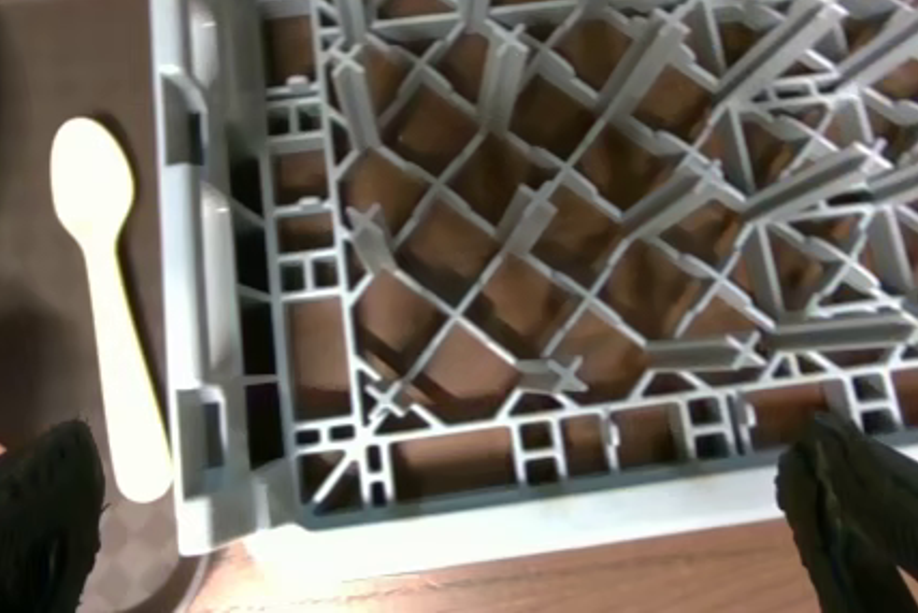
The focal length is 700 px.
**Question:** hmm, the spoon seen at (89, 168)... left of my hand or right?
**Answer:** From what I can see, left.

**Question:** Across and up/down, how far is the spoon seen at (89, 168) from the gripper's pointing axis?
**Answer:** It's 5.8 in left and 1.2 in down.

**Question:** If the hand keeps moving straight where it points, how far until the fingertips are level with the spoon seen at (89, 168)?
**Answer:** 8.2 in more.

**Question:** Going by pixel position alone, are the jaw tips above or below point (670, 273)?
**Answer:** The jaw tips appear below point (670, 273) in the frame.

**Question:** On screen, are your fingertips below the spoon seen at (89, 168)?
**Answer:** Yes.

